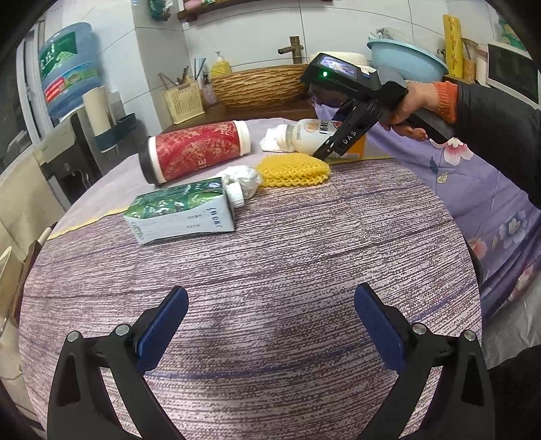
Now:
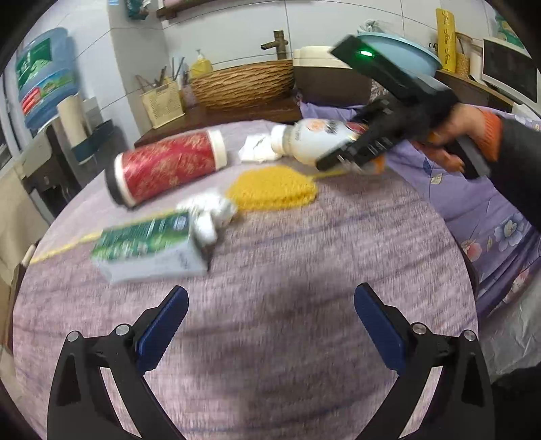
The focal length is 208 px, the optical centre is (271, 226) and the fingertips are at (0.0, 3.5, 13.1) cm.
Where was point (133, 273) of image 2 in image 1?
[165, 232]
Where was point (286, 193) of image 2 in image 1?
[303, 172]
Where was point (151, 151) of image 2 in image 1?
[183, 134]
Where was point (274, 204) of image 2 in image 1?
[293, 181]
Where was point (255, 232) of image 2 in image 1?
[276, 202]
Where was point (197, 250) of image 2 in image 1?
[228, 210]
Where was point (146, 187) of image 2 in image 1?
[177, 166]
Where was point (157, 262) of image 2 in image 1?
[191, 219]
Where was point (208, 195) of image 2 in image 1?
[238, 167]
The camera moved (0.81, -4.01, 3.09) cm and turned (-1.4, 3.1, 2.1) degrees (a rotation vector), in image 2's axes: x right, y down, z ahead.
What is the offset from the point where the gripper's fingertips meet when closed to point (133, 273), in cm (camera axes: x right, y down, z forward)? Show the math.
Match in image 1: (165, 232)
Lens distortion: too large to triangulate
Estimated depth ≈ 16.3 cm
Right of the camera ≈ -13.1 cm
Down from the camera ≈ 4.5 cm
From the fingertips = (right, down, depth) - fingertips = (-13.1, 4.5, 16.3) - (0.0, 3.5, 13.1) = (-13.1, 1.0, 3.2) cm
Between the fingers? no
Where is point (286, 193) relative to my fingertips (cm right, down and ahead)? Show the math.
Match in image 1: (303, 172)
Lens distortion: too large to triangulate
Estimated depth ≈ 22.2 cm
Right of the camera = (x - centre x) × depth / focal length = (286 - 271) × 22.2 / 208 = 1.6 cm
Down from the camera = (y - centre y) × depth / focal length = (193 - 226) × 22.2 / 208 = -3.5 cm
From the fingertips = (right, down, depth) - fingertips = (1.6, -3.5, 22.2) - (0.0, 3.5, 13.1) = (1.6, -7.0, 9.1) cm
Between the fingers? no
